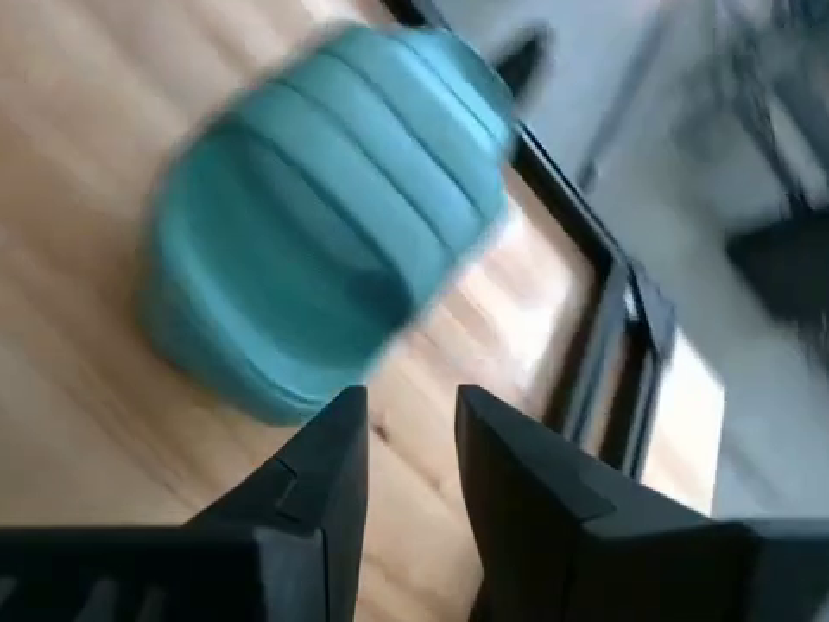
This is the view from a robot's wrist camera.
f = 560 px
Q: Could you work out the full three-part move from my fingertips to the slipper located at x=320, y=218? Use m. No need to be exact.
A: left: 0.03; up: 0.02; forward: 0.09
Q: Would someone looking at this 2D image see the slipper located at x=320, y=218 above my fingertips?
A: yes
